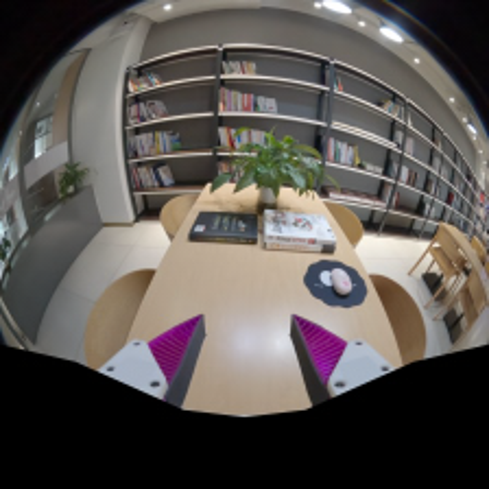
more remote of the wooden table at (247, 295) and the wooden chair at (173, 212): The wooden chair
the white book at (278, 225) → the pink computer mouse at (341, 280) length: 30 cm
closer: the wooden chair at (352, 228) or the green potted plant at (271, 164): The green potted plant
